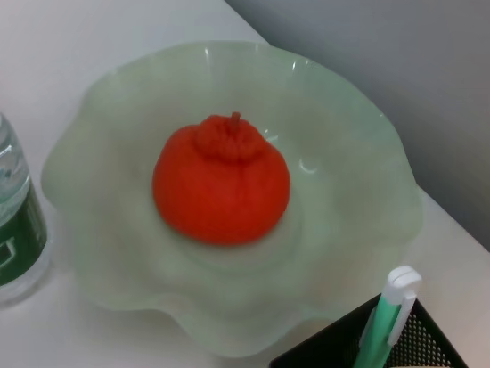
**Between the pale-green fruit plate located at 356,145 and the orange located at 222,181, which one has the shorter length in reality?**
the orange

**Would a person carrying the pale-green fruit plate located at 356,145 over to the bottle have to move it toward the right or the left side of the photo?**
left

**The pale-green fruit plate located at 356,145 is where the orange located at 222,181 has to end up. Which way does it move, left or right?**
right

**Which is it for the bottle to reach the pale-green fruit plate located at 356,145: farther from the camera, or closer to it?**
farther

